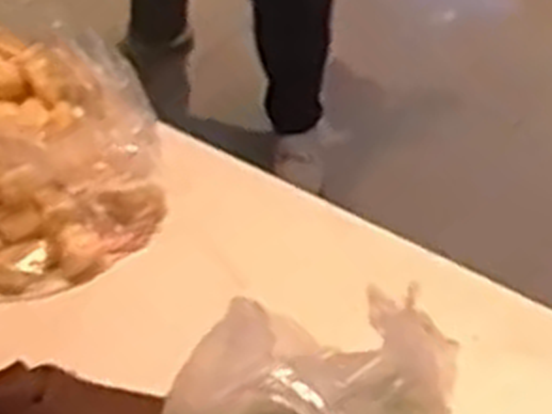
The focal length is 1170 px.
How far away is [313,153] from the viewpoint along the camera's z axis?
6.927 feet

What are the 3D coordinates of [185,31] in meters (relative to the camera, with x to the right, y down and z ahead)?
(-0.168, -0.334, 2.282)

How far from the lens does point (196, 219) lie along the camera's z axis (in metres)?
0.902

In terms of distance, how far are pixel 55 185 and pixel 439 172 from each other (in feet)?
4.419

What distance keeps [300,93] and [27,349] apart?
4.182 feet

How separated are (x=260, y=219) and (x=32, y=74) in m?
0.223

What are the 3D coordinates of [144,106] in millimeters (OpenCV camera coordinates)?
(-100, -77, 921)

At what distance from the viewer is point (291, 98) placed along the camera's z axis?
2072 millimetres

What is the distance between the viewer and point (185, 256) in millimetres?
890

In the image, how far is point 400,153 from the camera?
2.175 meters

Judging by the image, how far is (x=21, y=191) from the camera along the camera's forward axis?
87.8cm

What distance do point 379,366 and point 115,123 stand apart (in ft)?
1.265

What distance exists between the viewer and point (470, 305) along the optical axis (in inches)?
32.29

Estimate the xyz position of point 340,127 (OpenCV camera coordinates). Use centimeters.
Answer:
(12.0, -14.8, 217.5)

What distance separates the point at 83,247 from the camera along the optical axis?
0.865 metres

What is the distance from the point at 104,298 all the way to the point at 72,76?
193 mm

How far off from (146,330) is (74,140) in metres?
0.146

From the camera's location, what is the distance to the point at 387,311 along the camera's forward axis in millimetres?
552

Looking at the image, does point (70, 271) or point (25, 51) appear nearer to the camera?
point (70, 271)

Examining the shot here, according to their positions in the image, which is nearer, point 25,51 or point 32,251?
point 32,251
